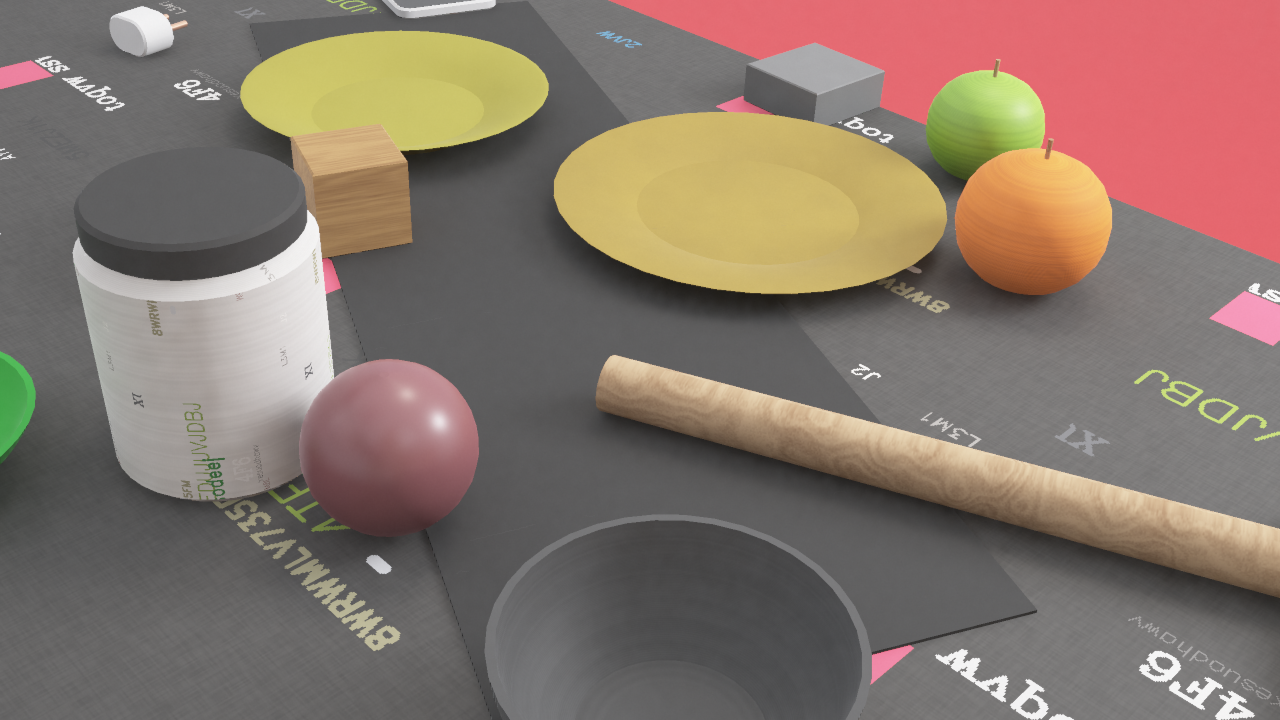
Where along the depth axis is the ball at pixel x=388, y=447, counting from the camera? 19 inches
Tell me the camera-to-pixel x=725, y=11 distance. 128 inches
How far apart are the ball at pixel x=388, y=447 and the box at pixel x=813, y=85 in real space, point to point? 18 inches
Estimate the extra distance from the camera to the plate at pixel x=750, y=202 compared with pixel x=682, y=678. 12 inches
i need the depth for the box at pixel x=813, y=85 33 inches
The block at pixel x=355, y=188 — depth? 27 inches
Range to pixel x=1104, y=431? 24 inches
